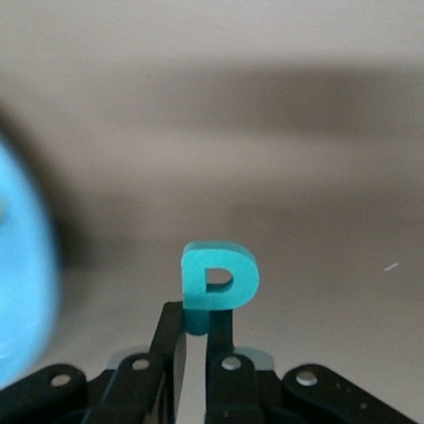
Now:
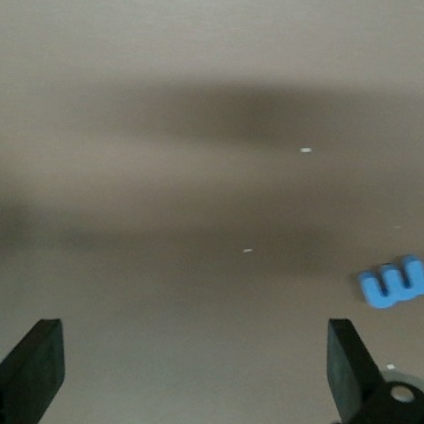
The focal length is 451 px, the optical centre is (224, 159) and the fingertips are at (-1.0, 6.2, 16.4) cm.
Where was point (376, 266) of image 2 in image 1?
out of view
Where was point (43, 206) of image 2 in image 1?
[147, 214]
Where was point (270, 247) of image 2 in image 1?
[421, 263]
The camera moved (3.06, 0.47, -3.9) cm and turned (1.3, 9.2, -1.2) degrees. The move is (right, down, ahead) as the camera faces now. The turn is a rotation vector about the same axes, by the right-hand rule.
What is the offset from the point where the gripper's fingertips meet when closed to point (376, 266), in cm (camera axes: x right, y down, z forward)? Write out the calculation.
Match in image 1: out of view, so can't triangulate
Depth by eye ≈ 26.7 cm
Right of the camera = (x - centre x) × depth / focal length = (376 - 224) × 26.7 / 451 = 9.0 cm
Down from the camera = (y - centre y) × depth / focal length = (266 - 159) × 26.7 / 451 = 6.3 cm
Offset = (right, down, depth) - fingertips = (9.0, 6.3, 26.7) - (-1.0, 6.2, 16.4) = (10.0, 0.1, 10.3) cm
Between the fingers? no
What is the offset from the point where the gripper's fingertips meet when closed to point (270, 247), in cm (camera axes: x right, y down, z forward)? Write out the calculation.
Match in image 1: (421, 263)
Lens distortion: small
With the camera's turn undone = (421, 263) rotated by (-1.3, -9.2, 1.2) degrees = (338, 271)
Shift in x = 338 - 270 = 68 px
Pixels from centre = 338 - 224 = 114 px
Depth = (focal length × move right - pixels from centre × move ahead) / shift = (451 × 3.06 - 114 × (-3.9)) / 68 = (1380.06 - (-444.6)) / 68 = 1824.66 / 68 = 26.8 cm
Right of the camera = (x - centre x) × depth / focal length = (270 - 224) × 26.8 / 451 = 2.7 cm
Down from the camera = (y - centre y) × depth / focal length = (247 - 159) × 26.8 / 451 = 5.2 cm
Offset = (right, down, depth) - fingertips = (2.7, 5.2, 26.8) - (-1.0, 6.2, 16.4) = (3.7, -1.0, 10.4) cm
Between the fingers? no
